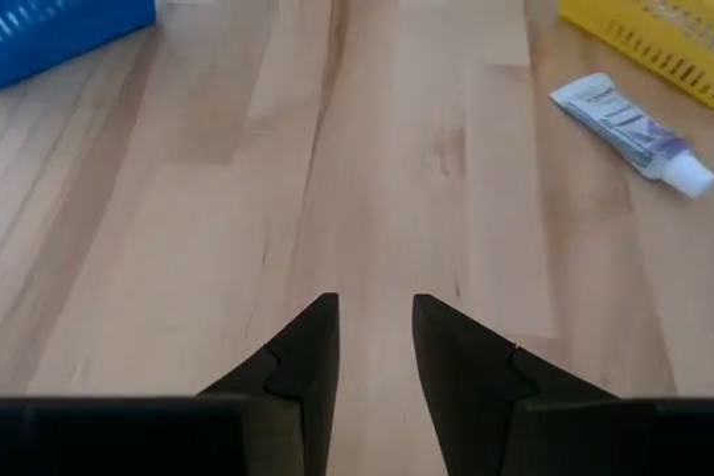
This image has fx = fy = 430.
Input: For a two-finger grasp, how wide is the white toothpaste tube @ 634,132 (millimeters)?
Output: 28 millimeters
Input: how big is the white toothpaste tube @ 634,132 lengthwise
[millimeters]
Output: 100 millimeters
